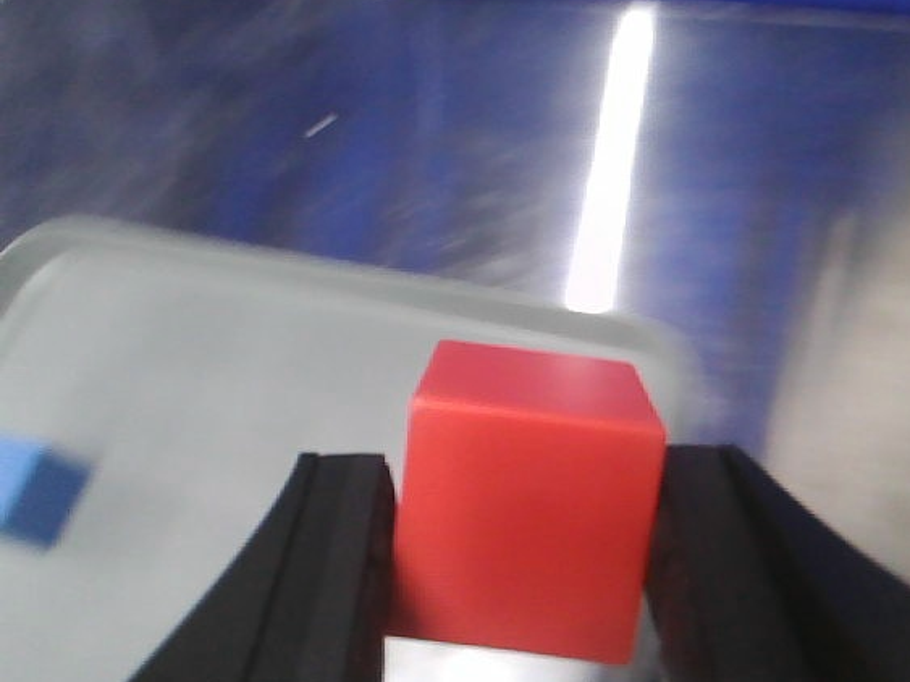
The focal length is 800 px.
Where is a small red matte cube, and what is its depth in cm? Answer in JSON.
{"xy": [534, 469], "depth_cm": 9.7}
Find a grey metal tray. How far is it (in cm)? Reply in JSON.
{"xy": [196, 348], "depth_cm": 36.1}
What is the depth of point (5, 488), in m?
0.30
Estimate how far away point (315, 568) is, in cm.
8.6
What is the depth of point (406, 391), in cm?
34.4
